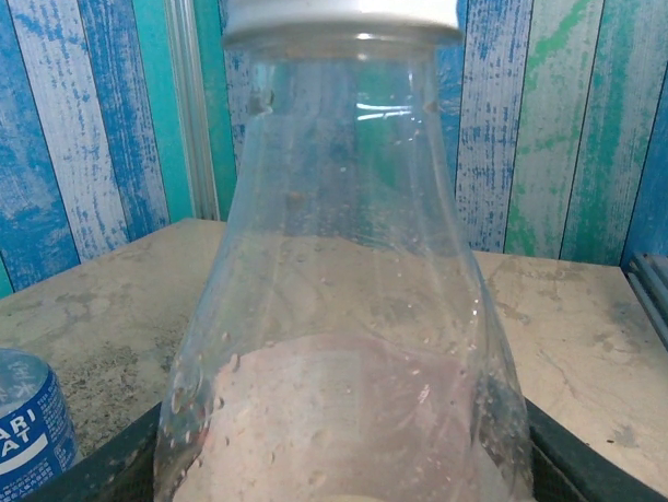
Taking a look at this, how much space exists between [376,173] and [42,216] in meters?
0.63

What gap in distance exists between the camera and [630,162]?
0.57 meters

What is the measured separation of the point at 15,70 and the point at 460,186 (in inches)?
24.13

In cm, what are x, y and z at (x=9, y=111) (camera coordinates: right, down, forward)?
(-39.5, -17.0, 51.8)

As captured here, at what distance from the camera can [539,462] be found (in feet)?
0.21

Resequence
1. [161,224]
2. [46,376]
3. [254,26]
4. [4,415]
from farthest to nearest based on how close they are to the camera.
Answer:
[161,224] → [46,376] → [4,415] → [254,26]

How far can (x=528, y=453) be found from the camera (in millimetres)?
68

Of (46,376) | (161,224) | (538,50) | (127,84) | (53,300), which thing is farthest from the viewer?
(161,224)

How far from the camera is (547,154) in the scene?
0.60 m

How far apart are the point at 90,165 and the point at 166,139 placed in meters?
0.16

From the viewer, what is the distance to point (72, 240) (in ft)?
2.00

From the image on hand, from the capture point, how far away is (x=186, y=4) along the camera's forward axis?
0.71m

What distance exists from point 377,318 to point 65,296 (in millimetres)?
553

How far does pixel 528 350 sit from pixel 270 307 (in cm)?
38.2

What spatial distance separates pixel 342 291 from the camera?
0.07 meters

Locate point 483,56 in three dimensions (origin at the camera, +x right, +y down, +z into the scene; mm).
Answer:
(206, -268, 582)

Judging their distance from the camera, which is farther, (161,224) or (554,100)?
(161,224)

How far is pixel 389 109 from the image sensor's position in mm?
71

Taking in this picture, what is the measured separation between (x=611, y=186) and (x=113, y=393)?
64.9 cm

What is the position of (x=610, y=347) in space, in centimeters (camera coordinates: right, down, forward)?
(25.9, 9.0, 39.2)

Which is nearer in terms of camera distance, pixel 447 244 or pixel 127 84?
pixel 447 244

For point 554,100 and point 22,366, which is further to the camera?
point 554,100

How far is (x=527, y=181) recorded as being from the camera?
2.035ft
